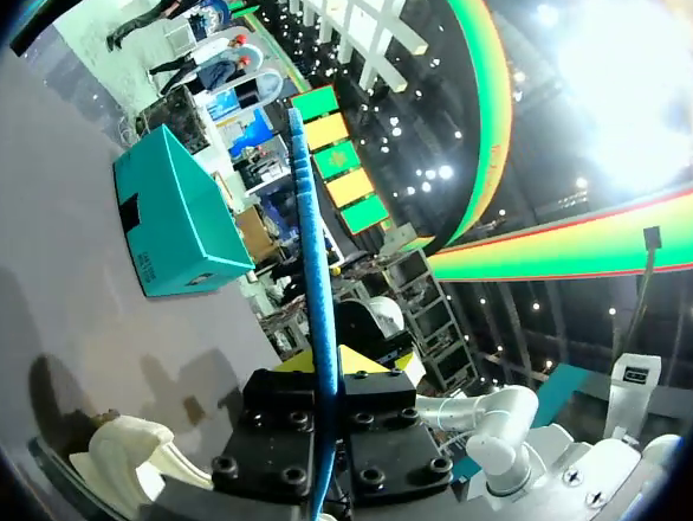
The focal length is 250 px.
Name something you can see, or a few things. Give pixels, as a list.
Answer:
- shoe (127, 457)
- insole (315, 257)

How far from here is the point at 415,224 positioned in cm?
717.9

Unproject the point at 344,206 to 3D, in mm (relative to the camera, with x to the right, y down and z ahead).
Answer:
(-51, -1566, 7187)

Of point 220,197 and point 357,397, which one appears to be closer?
point 357,397

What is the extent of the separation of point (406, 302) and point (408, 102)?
5027 mm

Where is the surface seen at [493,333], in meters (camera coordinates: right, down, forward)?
(4.159, 2.064, 5.981)

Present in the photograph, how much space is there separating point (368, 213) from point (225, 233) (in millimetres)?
6832

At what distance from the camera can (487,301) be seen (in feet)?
19.039

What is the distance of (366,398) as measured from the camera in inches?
2.61

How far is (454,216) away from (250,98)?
5.794 metres

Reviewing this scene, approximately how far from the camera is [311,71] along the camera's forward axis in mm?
6589

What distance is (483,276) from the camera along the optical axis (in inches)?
188.99

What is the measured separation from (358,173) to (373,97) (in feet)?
7.772

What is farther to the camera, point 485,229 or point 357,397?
point 485,229

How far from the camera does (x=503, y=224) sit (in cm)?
463.8

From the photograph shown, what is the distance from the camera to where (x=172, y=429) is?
0.214m

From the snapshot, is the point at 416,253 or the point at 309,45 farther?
the point at 309,45

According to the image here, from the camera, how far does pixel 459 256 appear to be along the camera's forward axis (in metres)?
5.315
